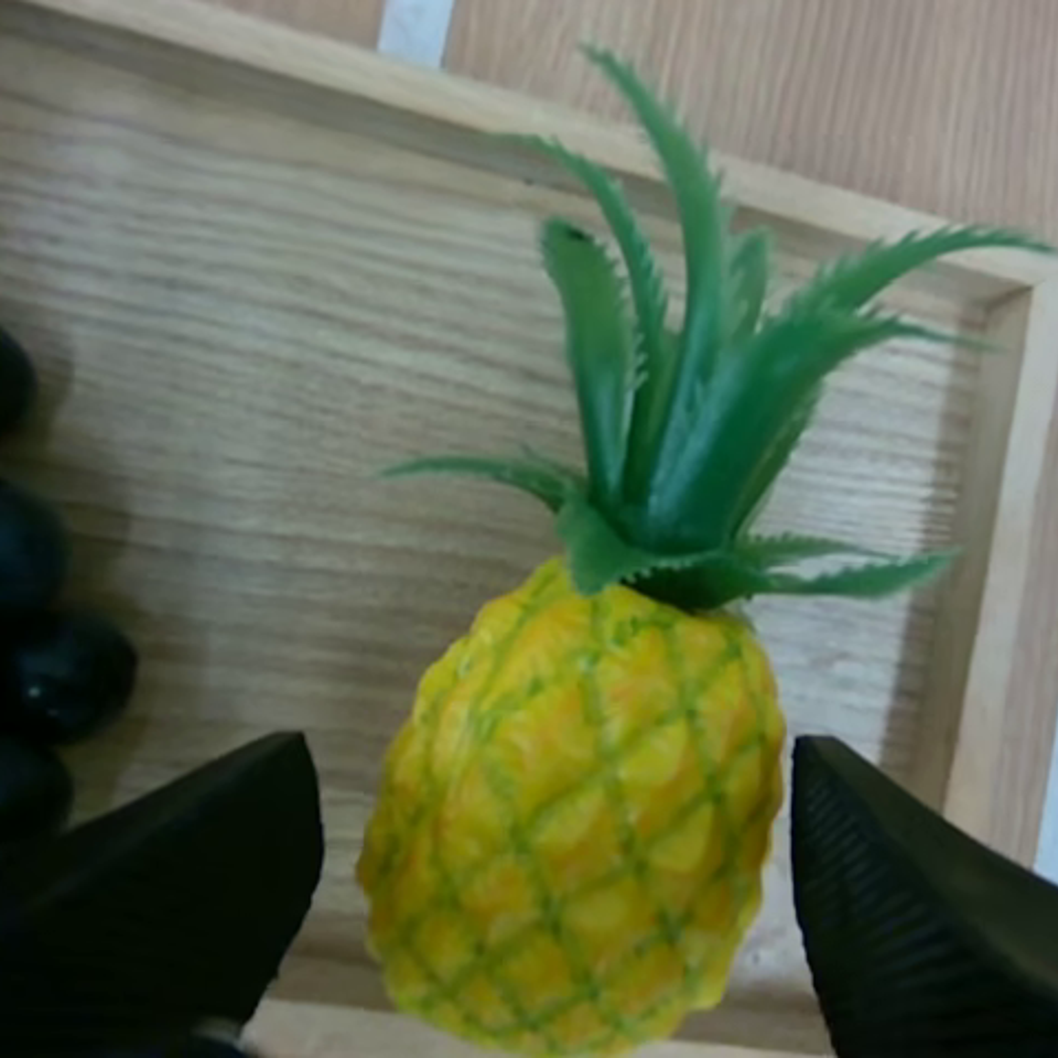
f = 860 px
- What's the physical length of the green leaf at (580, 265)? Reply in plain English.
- It's 1.3 inches long.
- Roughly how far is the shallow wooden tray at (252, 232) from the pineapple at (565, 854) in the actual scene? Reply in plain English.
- I'd say 4.7 inches.
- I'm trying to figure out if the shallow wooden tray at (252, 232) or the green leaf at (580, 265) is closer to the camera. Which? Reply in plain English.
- The green leaf is closer to the camera.
